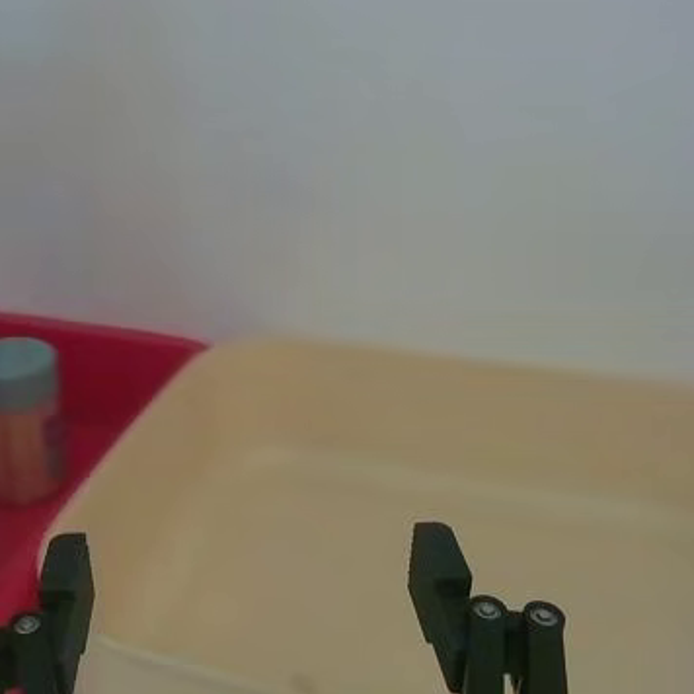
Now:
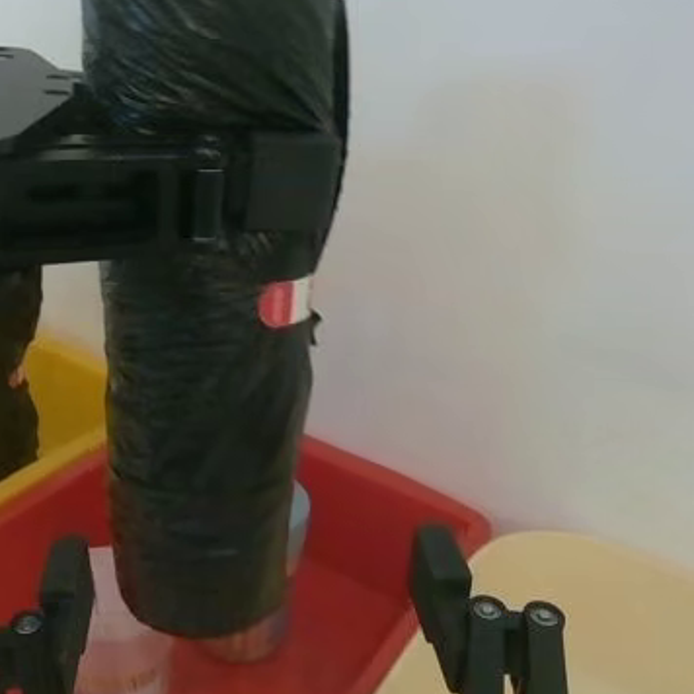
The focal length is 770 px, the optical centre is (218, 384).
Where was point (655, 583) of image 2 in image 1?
[328, 357]
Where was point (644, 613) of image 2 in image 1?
[327, 383]
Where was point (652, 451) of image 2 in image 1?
[304, 259]
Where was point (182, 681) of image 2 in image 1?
out of view
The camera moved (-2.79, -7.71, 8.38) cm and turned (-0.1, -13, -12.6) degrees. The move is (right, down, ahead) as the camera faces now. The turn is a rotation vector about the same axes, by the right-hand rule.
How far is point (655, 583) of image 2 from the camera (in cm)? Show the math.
Match in image 1: (328, 357)
Lens distortion: small
Without the rotation = (328, 357) rotated by (0.1, 13, 12.6) degrees = (518, 400)
Shift in y = 400 − 583 = -183 px
Pixels from centre = 400 − 384 = 16 px
Depth = (focal length × move down − pixels from centre × move ahead) / shift = (770 × (-7.71) − 16 × 8.38) / (-183) = (-5936.7 − 134.08) / (-183) = -6070.78 / (-183) = 33.2 cm
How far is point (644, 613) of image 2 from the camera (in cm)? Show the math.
Match in image 1: (327, 383)
Lens distortion: small
Without the rotation = (327, 383) rotated by (0.1, 13, 12.6) degrees = (510, 427)
Shift in y = 427 − 613 = -186 px
Pixels from centre = 427 − 384 = 43 px
Depth = (focal length × move down − pixels from centre × move ahead) / shift = (770 × (-7.71) − 43 × 8.38) / (-186) = (-5936.7 − 360.34) / (-186) = -6297.04 / (-186) = 33.9 cm
